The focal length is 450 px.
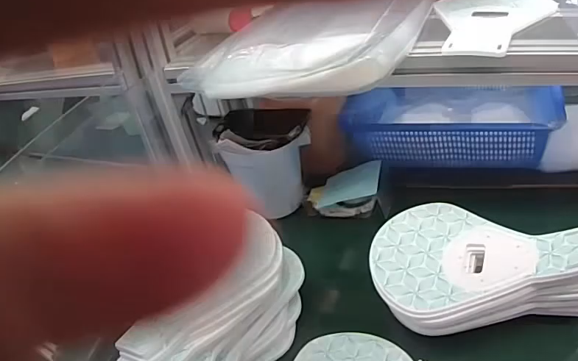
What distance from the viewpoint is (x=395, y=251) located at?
1.746ft

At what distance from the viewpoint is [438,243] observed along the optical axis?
52.8 cm

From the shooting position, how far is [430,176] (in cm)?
75.3

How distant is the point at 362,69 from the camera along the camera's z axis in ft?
1.42

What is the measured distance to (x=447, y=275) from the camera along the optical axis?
48.8 cm

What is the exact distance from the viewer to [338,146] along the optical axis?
0.84m

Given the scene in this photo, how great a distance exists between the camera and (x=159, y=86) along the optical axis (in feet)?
2.14

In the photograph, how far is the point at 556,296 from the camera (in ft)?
1.42

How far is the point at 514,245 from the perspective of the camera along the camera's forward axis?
1.585 ft
